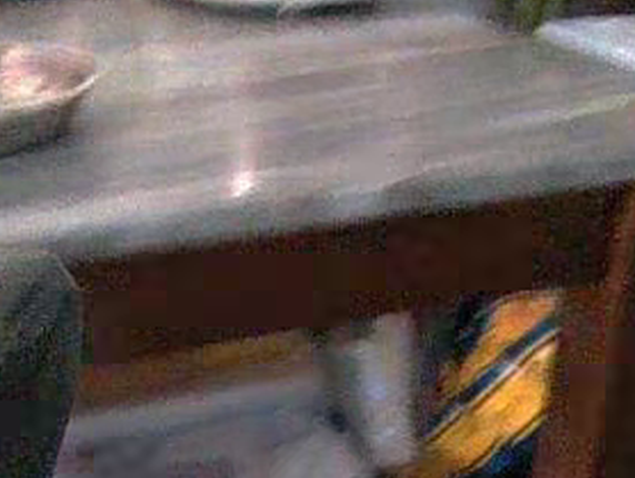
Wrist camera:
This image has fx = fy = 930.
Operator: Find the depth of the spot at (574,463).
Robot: 0.639 metres
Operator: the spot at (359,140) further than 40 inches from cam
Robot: Nope
